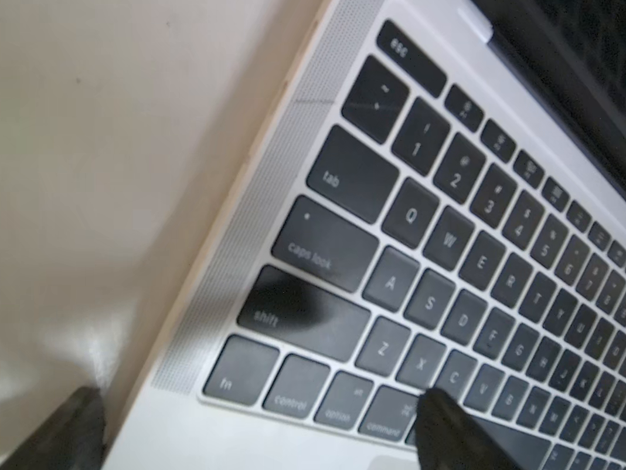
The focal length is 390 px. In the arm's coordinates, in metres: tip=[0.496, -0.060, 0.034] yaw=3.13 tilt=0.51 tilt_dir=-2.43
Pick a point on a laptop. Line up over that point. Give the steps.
Laptop: pixel (484, 222)
Going straight down, the gripper lands at: (248, 382)
Gap right in the image ~ 0.083 m
Gap up in the image ~ 0.033 m
Image right, in the arm's axes = (cos(yaw), sin(yaw)) = (cos(3.13), sin(3.13)) = (-1.000, 0.012)
Image up, in the arm's axes = (-sin(yaw), cos(yaw)) = (-0.012, -1.000)
Move = gap right * image right + gap up * image up = 0.083 * (-1.000, 0.012) + 0.033 * (-0.012, -1.000) = (-0.083, -0.032) m
Target = tip + move = (0.496, -0.060) + (-0.083, -0.032) = (0.413, -0.092) m
Length of the move = sqrt((-0.083)**2 + (-0.032)**2) = 0.089 m
Lined up to begin with (within 0.02 m)? 0.089 >= 0.02, so no
